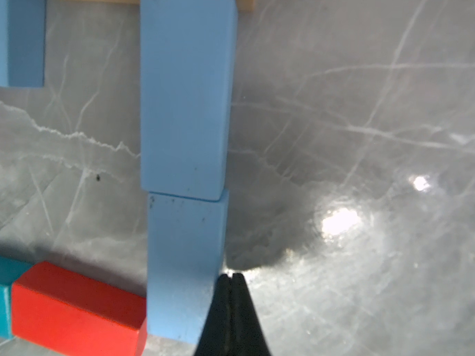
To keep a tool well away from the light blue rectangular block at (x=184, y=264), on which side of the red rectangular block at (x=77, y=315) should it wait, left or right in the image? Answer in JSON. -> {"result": "left"}
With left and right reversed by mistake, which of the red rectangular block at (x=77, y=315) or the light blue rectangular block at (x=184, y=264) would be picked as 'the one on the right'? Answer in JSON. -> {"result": "the red rectangular block"}
